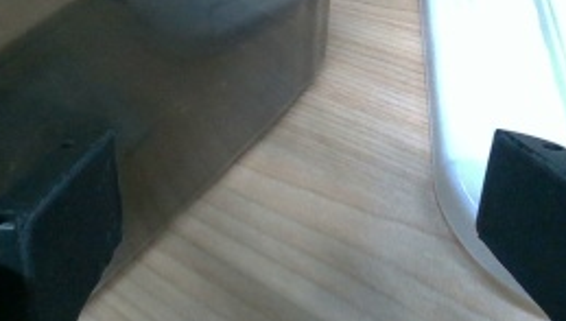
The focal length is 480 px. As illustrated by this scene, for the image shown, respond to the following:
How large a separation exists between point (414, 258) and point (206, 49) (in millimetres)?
81

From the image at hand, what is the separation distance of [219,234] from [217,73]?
0.05 metres

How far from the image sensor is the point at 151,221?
5.57 inches

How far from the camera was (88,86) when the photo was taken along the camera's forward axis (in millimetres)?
84

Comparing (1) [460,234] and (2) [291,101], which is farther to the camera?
(2) [291,101]

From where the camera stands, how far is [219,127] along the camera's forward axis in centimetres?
13.9

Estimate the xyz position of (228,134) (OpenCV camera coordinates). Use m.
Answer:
(-0.017, -0.008, 0.145)

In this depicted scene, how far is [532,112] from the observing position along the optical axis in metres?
0.16

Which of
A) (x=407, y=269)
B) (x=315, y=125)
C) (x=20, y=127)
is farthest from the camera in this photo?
(x=315, y=125)

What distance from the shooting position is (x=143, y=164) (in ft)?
0.36

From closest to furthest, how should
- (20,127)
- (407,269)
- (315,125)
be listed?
(20,127) < (407,269) < (315,125)

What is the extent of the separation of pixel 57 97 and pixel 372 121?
10.8 cm

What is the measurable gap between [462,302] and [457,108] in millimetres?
58

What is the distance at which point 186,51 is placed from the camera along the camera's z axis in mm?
115

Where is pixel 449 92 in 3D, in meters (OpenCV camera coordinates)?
(0.053, -0.022, 0.155)

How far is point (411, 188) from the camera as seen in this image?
0.487 ft

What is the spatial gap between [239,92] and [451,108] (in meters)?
0.07

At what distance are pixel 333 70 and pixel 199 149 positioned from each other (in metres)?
0.07

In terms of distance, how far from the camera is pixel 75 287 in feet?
0.24

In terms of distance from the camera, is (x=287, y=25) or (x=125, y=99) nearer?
(x=125, y=99)

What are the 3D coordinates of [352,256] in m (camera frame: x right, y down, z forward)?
(0.020, 0.027, 0.140)

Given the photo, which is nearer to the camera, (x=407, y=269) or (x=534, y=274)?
(x=534, y=274)

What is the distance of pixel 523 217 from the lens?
0.09m
